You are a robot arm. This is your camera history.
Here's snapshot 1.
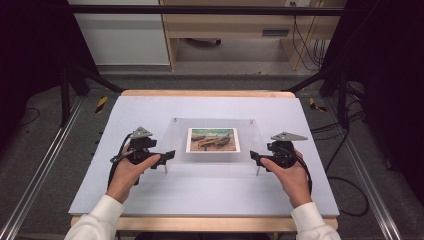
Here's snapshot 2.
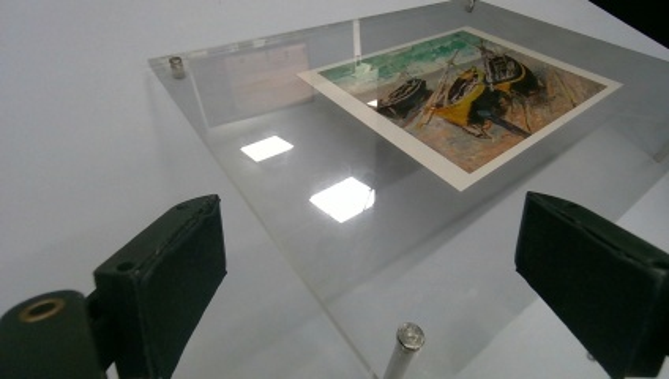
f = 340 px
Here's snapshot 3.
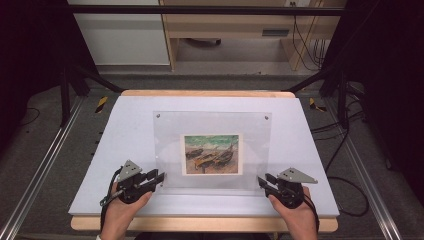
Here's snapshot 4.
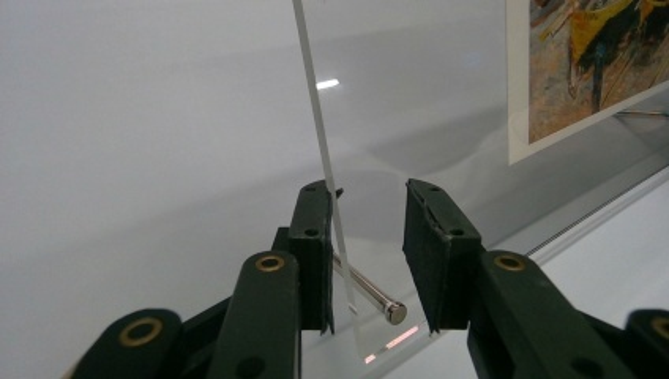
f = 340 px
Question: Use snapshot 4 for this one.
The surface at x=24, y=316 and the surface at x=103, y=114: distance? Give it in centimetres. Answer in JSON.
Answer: {"result_cm": 11.6}

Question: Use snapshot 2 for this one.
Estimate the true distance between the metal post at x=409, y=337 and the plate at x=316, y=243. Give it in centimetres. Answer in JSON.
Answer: {"result_cm": 9.2}

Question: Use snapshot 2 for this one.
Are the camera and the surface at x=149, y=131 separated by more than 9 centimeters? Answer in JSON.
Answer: {"result": true}

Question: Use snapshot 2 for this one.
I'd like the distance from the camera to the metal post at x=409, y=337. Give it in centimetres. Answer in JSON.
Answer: {"result_cm": 9.8}

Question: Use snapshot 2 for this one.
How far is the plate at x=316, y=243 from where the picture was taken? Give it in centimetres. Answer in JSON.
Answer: {"result_cm": 18.3}

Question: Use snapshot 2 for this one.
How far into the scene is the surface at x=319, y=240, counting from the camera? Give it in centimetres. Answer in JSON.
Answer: {"result_cm": 18.4}

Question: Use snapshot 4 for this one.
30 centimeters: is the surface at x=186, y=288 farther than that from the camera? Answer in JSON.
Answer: {"result": false}

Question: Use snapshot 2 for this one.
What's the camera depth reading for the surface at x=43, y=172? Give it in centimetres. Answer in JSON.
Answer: {"result_cm": 18.0}

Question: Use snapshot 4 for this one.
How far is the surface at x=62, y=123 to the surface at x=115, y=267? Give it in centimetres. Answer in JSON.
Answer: {"result_cm": 10.1}

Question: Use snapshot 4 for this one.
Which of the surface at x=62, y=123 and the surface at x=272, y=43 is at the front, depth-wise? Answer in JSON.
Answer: {"result": "surface at x=62, y=123"}

